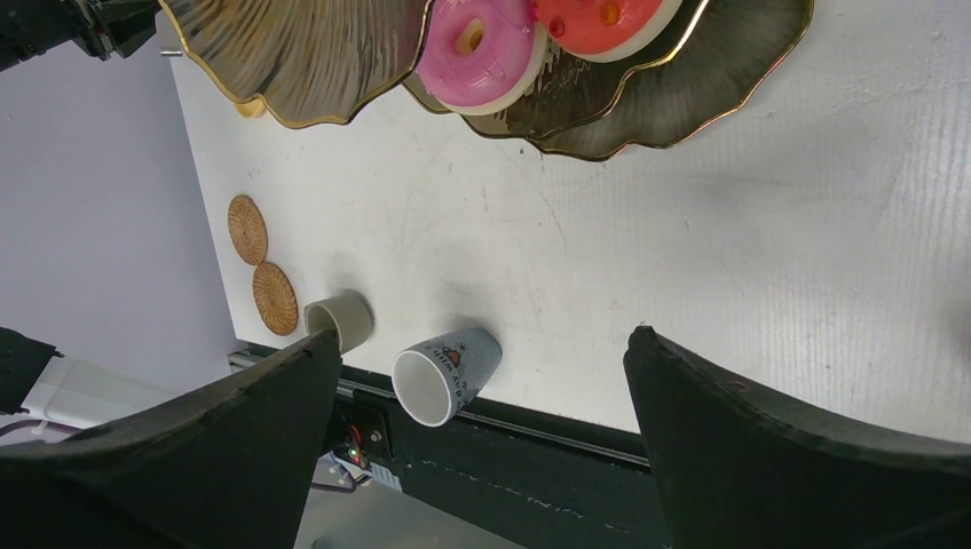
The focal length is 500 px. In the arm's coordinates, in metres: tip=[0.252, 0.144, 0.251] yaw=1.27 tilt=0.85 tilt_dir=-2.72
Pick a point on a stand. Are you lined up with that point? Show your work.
Stand: at (710, 80)
Spot straight below the gripper: (698, 224)
Error right in the picture ~ 0.004 m
Error up in the picture ~ 0.088 m
Picture right, in the arm's axes = (cos(yaw), sin(yaw)) = (cos(1.27), sin(1.27)) = (0.296, 0.955)
Picture up, in the arm's axes = (-sin(yaw), cos(yaw)) = (-0.955, 0.296)
Move = error right * picture right + error up * picture up = 0.004 * (0.296, 0.955) + 0.088 * (-0.955, 0.296) = (-0.083, 0.030) m
Goal = tip + move = (0.252, 0.144) + (-0.083, 0.030) = (0.169, 0.174) m
Length of the move = sqrt((-0.083)**2 + 0.030**2) = 0.088 m
Lined up (within 0.02 m)? 0.088 >= 0.02, so no
